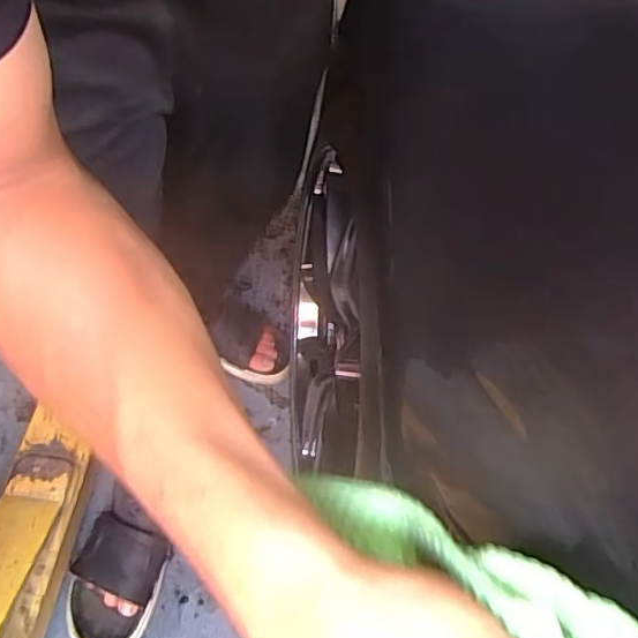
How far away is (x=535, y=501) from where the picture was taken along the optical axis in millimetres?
378

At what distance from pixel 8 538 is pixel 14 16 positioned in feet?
2.260

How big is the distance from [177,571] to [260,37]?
0.696 m

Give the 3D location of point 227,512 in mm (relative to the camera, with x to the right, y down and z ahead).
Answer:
(-30, 61, 207)

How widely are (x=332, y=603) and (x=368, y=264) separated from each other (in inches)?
15.15

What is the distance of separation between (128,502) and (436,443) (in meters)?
0.554

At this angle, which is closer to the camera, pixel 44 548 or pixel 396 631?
pixel 396 631

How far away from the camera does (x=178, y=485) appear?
21.6 centimetres

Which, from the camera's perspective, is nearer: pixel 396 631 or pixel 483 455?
pixel 396 631

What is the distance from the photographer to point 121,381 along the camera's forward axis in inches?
9.40

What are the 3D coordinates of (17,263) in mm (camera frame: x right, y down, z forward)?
(-125, -23, 257)

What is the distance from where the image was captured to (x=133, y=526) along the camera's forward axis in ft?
2.768

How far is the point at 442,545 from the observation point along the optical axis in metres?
0.222

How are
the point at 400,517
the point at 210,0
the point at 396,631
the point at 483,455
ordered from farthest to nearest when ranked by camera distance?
1. the point at 210,0
2. the point at 483,455
3. the point at 400,517
4. the point at 396,631

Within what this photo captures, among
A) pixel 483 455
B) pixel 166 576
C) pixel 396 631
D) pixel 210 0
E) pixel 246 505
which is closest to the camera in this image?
pixel 396 631

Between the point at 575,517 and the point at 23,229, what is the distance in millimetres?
312

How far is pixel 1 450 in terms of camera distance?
37.58 inches

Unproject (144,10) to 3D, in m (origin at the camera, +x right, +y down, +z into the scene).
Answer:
(-0.139, -0.245, 0.489)

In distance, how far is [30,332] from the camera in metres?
0.255

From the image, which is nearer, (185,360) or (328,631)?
(328,631)

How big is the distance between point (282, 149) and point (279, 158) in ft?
0.041

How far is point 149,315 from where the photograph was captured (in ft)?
0.832

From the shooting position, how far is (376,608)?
7.42 inches
